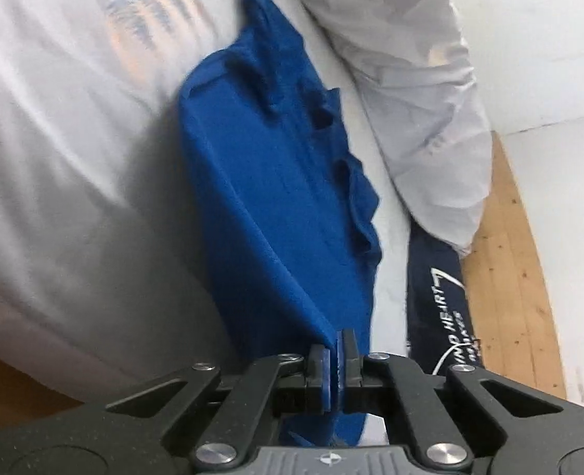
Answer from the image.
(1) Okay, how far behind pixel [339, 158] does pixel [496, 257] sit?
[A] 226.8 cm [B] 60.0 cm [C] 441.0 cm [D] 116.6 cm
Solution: B
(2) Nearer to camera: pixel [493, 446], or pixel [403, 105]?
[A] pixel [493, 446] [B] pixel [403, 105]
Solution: A
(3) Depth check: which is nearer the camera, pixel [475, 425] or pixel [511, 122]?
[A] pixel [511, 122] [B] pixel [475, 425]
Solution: B
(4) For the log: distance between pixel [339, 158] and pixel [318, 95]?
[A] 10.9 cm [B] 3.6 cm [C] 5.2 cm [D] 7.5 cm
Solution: A
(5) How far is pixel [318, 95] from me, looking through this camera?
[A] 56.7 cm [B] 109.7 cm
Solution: A
